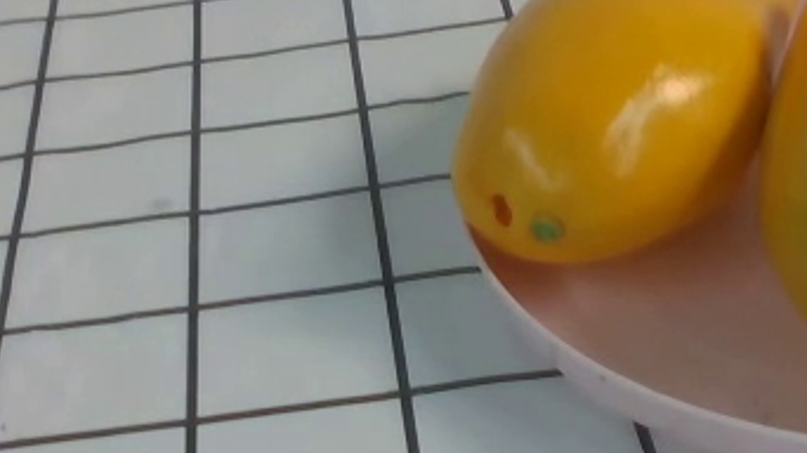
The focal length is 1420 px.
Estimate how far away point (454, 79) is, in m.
0.411
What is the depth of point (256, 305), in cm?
34.9
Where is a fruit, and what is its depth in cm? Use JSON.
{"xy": [619, 102], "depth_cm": 29.7}
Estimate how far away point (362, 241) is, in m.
0.361
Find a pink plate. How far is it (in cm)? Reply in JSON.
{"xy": [683, 338], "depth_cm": 31.6}
